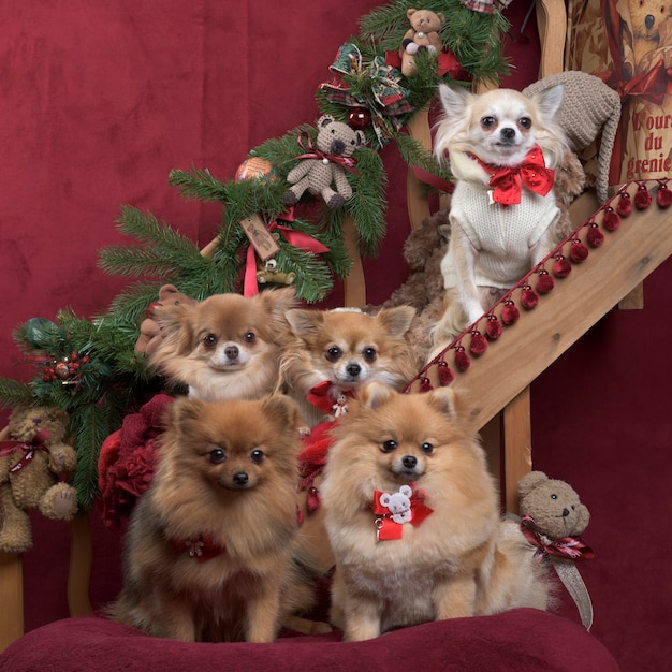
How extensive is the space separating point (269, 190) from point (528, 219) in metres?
0.74

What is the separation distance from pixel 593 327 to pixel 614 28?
3.48 feet

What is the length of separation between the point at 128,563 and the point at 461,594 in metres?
0.71

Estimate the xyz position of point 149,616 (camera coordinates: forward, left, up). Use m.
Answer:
(1.82, 0.38, -0.58)

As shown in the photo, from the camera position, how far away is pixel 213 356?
211cm

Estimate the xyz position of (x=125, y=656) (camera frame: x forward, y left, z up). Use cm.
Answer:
(157, 37, -56)

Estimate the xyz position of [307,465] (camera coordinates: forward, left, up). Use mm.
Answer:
(2061, 66, -300)

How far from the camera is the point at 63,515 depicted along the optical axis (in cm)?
240

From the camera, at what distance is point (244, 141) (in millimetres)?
3117

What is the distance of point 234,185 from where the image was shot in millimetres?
2553

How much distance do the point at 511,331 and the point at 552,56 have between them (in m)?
1.06

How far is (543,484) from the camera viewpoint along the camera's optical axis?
90.5 inches

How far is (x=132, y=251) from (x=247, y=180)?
397mm

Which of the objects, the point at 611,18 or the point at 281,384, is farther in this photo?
the point at 611,18

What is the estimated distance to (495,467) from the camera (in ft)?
9.09

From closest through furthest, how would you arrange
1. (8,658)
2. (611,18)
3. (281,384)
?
1. (8,658)
2. (281,384)
3. (611,18)

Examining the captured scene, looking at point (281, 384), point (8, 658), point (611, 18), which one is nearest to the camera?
point (8, 658)

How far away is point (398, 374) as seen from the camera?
2.21 metres

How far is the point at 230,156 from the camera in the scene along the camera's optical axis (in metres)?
3.12

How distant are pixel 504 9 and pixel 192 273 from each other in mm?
1346

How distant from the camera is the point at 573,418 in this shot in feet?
10.8

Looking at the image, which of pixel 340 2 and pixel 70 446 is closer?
pixel 70 446

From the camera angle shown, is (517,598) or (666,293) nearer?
(517,598)
